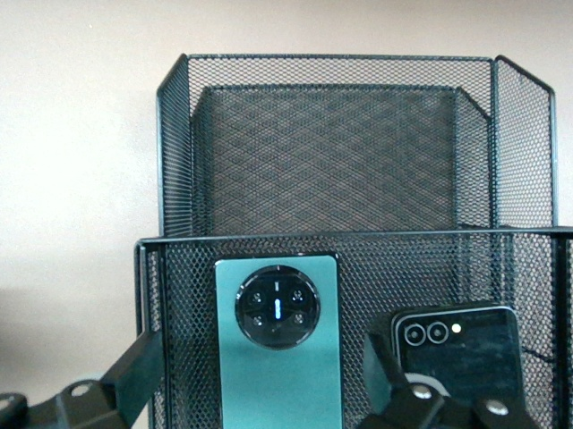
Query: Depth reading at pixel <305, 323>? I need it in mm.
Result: 200
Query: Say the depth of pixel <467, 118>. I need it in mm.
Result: 323
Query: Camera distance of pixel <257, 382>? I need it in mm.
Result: 202
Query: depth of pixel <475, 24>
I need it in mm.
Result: 343
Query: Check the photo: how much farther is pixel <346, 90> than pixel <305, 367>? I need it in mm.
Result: 131
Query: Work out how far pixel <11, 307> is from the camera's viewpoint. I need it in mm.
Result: 324
